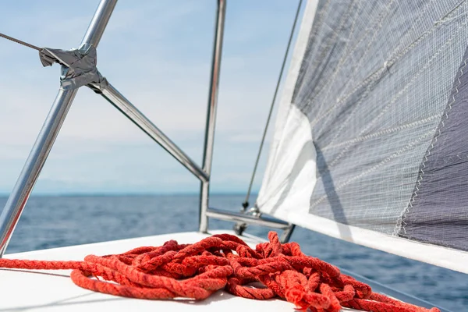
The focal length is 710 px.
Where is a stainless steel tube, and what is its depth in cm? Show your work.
Location: (151, 130)
Endpoints: (96, 86), (207, 180)
Size in pixels = √((207 − 96)² + (180 − 86)²) = 145 px
Physical size ≈ 34.0 cm
Depth = focal length × physical size / size in pixels = 710 × 34.0 / 145 = 166.5 cm
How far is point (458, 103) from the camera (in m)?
1.429
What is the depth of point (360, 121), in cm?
168.9
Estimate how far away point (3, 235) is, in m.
1.372
